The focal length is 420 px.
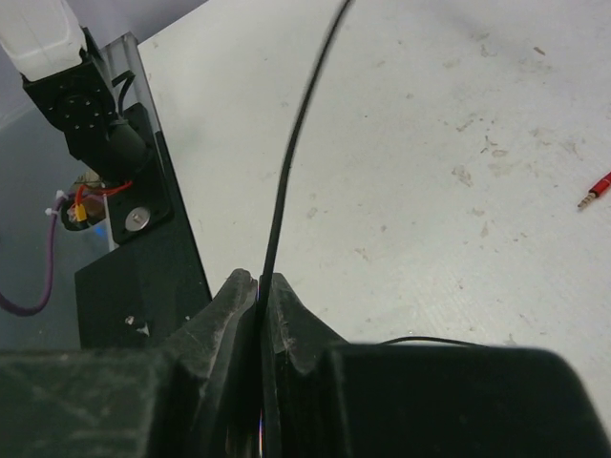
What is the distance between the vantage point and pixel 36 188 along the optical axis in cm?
50.3

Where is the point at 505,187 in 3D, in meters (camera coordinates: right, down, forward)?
(0.147, -0.031, 0.322)

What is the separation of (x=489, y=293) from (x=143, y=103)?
0.455 m

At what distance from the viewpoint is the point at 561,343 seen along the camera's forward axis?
26.3cm

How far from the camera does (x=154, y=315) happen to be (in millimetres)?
354

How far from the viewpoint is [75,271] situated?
41.1cm

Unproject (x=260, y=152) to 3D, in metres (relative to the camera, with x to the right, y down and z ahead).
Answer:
(-0.047, -0.077, 0.416)

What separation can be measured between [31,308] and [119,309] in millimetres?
105

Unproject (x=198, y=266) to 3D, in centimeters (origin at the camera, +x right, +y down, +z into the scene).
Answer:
(-9.7, 3.4, 36.6)

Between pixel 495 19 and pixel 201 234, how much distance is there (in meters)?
0.344

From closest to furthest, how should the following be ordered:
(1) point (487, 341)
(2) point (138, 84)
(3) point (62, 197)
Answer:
(1) point (487, 341) < (3) point (62, 197) < (2) point (138, 84)

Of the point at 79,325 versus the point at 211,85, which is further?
the point at 211,85

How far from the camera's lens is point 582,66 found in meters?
0.353

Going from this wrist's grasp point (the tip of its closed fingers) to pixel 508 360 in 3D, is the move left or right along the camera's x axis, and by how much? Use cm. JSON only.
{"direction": "right", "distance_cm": 3.4}

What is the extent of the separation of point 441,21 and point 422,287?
284 millimetres

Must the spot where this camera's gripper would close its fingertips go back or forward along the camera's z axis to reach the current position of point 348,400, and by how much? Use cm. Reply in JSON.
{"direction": "back", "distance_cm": 11.3}

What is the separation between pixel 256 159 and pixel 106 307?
0.203 m

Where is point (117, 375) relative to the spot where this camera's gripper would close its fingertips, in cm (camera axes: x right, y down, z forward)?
(0.3, -0.7, -11.8)

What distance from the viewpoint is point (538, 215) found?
30.4cm

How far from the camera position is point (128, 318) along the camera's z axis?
0.358 m

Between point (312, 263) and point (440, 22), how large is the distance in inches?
11.15

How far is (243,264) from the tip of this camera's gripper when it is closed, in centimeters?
21.2

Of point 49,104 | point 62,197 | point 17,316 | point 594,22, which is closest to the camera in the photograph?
point 49,104

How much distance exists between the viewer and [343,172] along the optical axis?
37.4 cm

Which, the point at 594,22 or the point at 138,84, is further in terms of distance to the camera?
the point at 138,84

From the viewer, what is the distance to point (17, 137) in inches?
22.78

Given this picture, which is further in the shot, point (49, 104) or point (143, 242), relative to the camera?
point (143, 242)
